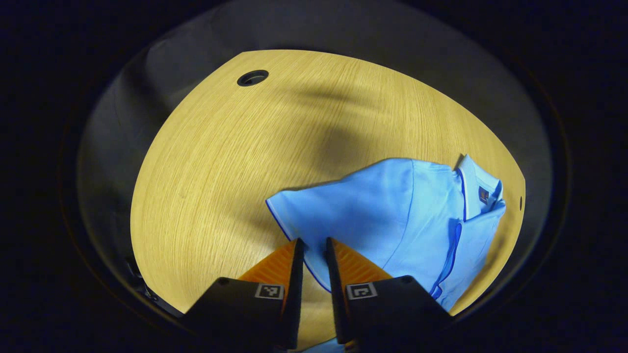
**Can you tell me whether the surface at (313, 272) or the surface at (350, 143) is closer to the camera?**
The surface at (313, 272)

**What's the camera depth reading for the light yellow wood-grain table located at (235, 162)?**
0.167 meters

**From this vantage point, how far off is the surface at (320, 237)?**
0.144 meters

